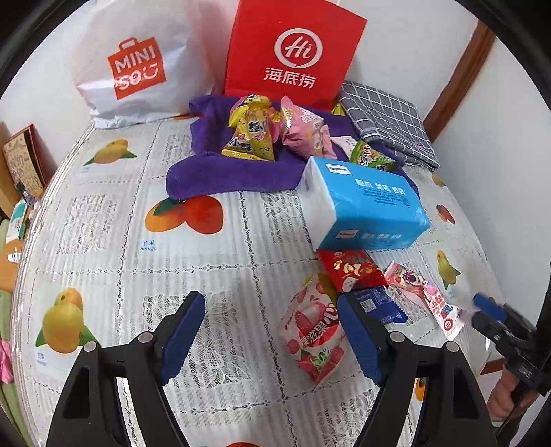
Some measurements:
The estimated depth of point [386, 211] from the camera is 191 millimetres.
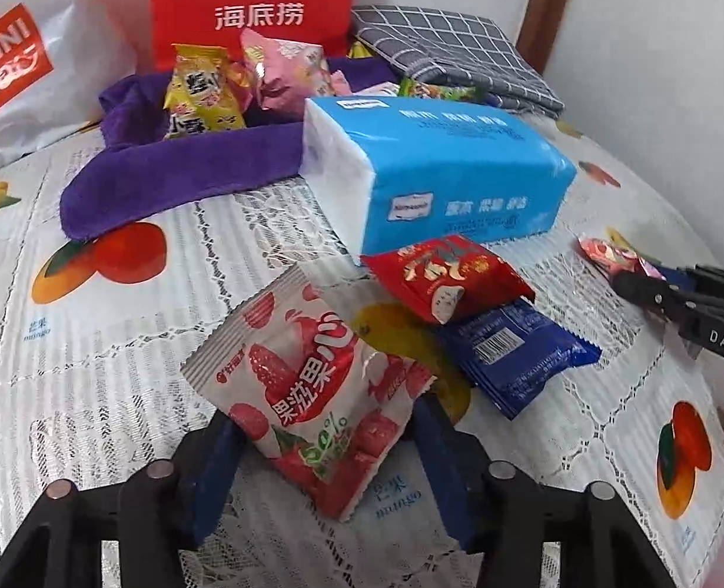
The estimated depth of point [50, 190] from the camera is 187 millimetres.
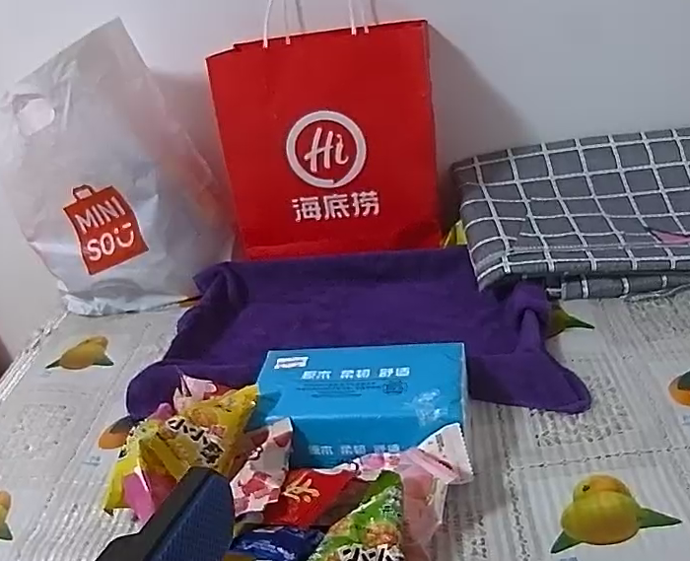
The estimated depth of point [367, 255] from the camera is 665 millimetres.
